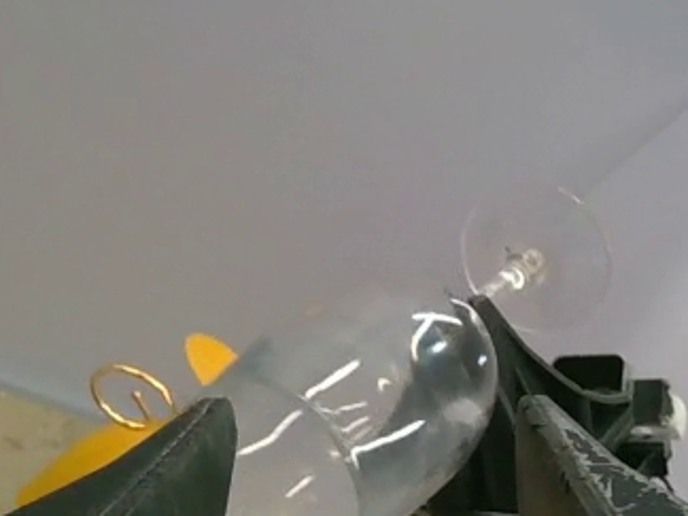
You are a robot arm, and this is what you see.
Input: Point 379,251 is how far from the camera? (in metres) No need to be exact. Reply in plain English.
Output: Point 379,251 sits 1.06 metres from the camera.
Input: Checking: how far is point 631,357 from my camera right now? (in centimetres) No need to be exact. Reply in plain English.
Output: Point 631,357 is at a depth of 101 centimetres.
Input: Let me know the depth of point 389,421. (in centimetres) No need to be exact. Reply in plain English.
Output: Point 389,421 is at a depth of 22 centimetres.
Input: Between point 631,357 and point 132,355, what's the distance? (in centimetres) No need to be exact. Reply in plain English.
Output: Straight-line distance, point 631,357 to point 132,355: 62 centimetres.
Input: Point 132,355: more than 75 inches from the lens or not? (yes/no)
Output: no
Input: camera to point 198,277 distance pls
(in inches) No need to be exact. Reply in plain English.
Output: From the viewpoint of this photo, point 198,277 is 39 inches away.
